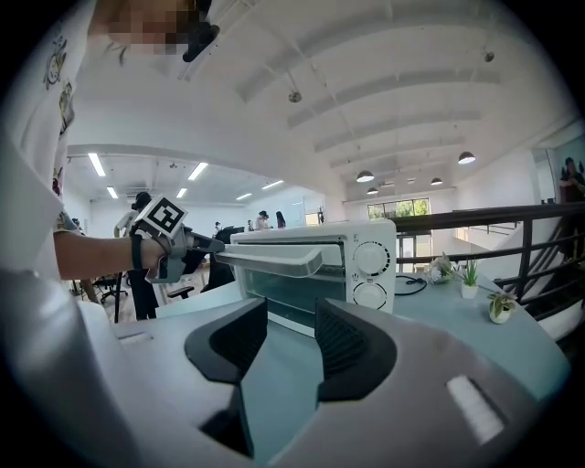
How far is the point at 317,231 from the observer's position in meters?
0.235

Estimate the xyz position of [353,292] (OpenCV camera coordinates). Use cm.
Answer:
(10.0, 10.3, 20.5)

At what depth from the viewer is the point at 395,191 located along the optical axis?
4695 millimetres

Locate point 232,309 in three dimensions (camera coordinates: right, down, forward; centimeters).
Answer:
(-3.6, 4.8, 7.4)

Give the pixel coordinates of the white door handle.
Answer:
[273,260]

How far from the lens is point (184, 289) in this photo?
2.900 feet

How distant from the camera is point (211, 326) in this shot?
0.053 m

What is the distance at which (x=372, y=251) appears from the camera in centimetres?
18.0

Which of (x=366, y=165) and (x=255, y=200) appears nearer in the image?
(x=366, y=165)

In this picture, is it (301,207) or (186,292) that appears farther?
(301,207)

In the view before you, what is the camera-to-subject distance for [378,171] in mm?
4640

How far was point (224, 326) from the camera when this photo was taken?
0.056 m

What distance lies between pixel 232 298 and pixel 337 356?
58.6 cm

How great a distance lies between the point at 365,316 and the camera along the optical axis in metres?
0.064

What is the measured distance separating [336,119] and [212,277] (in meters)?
4.051

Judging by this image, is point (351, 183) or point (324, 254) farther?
point (351, 183)

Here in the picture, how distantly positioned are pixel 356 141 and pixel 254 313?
15.485 feet

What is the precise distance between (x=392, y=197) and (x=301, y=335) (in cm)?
621.3
